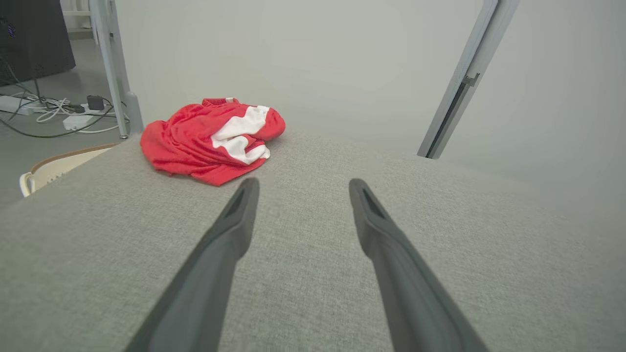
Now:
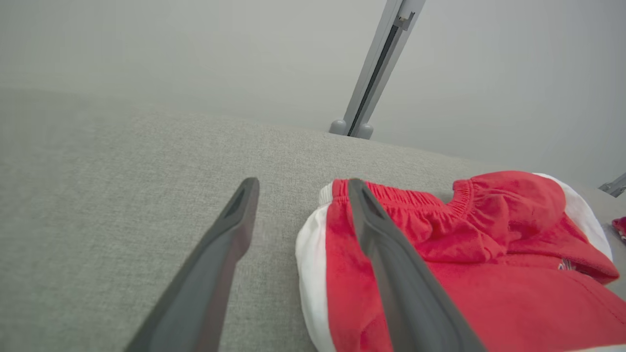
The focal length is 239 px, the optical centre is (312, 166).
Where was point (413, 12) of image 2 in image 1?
[478, 73]
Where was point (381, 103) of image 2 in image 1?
[450, 142]
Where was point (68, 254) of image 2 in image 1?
[302, 180]
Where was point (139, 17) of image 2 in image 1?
[281, 77]
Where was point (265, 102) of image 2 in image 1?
[354, 137]
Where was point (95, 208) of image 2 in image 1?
[304, 166]
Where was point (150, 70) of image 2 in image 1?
[279, 111]
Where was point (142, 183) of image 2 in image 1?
[321, 159]
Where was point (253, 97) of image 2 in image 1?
[346, 133]
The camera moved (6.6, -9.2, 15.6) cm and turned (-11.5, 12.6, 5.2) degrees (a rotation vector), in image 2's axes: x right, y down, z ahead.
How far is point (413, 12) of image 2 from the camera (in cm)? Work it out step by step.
Match in image 1: (478, 73)
Lens distortion: small
Without the rotation = (478, 73) rotated by (11.5, -12.6, -5.2) degrees = (411, 15)
Parallax in y = 15 - 12 = 3 px, too small to triangulate
Depth ≈ 47.0 cm
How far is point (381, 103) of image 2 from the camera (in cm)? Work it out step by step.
Match in image 1: (450, 142)
Lens distortion: small
Without the rotation = (450, 142) rotated by (11.5, -12.6, -5.2) degrees = (387, 87)
Parallax in y = 87 - 103 = -16 px
Pixels from centre = 87 - 166 = -79 px
Depth = (focal length × move down - pixels from centre × move ahead) / parallax = (239 × (-9.2) - (-79) × 15.6) / (-16) = (-2198.8 - (-1232.4)) / (-16) = -966.4 / (-16) = 60.4 cm
